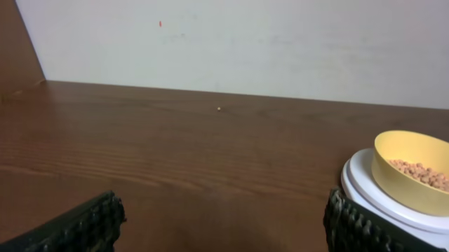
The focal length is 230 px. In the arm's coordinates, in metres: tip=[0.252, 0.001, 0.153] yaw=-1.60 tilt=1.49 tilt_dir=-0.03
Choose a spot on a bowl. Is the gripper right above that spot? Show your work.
Bowl: at (411, 155)
Spot straight below the gripper: below the picture
Offset right in the picture ~ 0.267 m
Offset up in the picture ~ 0.189 m
Picture right, in the arm's axes = (cos(yaw), sin(yaw)) = (cos(-1.60), sin(-1.60)) = (-0.029, -1.000)
Picture up, in the arm's axes = (-sin(yaw), cos(yaw)) = (1.000, -0.029)
Move = offset right * picture right + offset up * picture up = 0.267 * (-0.029, -1.000) + 0.189 * (1.000, -0.029) = (0.181, -0.272) m
New position = tip + move = (0.252, 0.001) + (0.181, -0.272) = (0.433, -0.271) m
Distance to move = sqrt(0.181**2 + (-0.272)**2) = 0.327 m
Lined up (within 0.02 m)? 0.327 >= 0.02, so no
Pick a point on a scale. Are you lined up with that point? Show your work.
Scale: at (368, 190)
Spot straight below the gripper: below the picture
Offset right in the picture ~ 0.183 m
Offset up in the picture ~ 0.136 m
Picture right, in the arm's axes = (cos(yaw), sin(yaw)) = (cos(-1.60), sin(-1.60)) = (-0.029, -1.000)
Picture up, in the arm's axes = (-sin(yaw), cos(yaw)) = (1.000, -0.029)
Move = offset right * picture right + offset up * picture up = 0.183 * (-0.029, -1.000) + 0.136 * (1.000, -0.029) = (0.131, -0.187) m
New position = tip + move = (0.252, 0.001) + (0.131, -0.187) = (0.383, -0.186) m
Distance to move = sqrt(0.131**2 + (-0.187)**2) = 0.228 m
Lined up (within 0.02 m)? 0.228 >= 0.02, so no
